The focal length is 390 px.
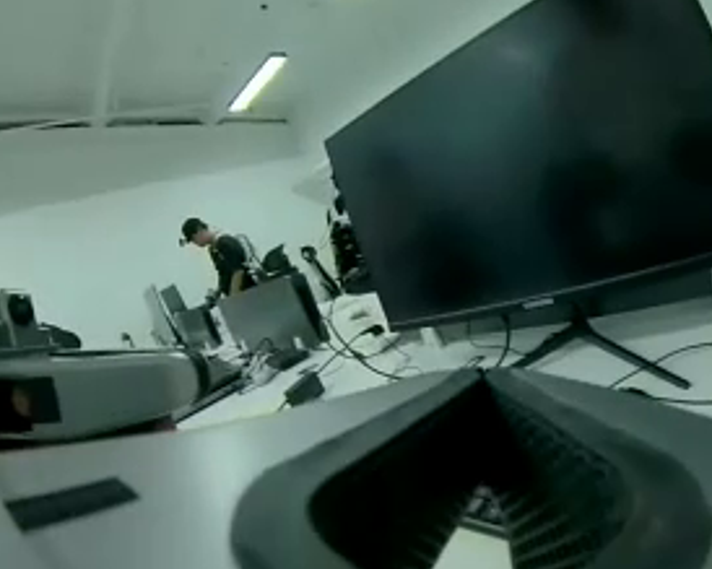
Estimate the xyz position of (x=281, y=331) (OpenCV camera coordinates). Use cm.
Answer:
(-23.8, 15.1, 136.3)

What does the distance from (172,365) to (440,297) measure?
453 mm

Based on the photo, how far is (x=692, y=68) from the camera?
0.24m

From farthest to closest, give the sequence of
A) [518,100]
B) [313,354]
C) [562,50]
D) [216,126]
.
[216,126]
[313,354]
[518,100]
[562,50]

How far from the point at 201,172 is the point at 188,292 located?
131.8cm

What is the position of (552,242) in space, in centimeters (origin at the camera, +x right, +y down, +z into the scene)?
(22.8, -4.1, 42.8)

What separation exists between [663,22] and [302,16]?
387.1cm

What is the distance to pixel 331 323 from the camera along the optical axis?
1417mm

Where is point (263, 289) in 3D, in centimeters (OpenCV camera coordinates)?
(-29.8, 2.1, 136.0)

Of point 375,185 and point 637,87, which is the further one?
point 375,185

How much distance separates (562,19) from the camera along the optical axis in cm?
31.3

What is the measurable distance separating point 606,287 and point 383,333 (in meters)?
0.68

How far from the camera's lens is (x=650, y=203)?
324 millimetres

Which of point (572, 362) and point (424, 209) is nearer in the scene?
point (572, 362)

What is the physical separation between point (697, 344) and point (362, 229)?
52.4cm

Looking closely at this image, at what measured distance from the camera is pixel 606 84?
30.8 centimetres

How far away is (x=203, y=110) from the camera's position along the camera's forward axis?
4386 millimetres

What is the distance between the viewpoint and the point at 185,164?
4.43 meters

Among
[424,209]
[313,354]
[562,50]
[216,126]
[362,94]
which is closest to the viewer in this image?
[562,50]

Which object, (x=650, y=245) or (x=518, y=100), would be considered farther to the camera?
(x=518, y=100)

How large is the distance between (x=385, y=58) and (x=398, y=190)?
3.53 metres

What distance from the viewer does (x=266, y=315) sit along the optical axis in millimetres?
1407

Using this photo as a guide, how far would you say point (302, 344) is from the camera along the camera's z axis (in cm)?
129.6
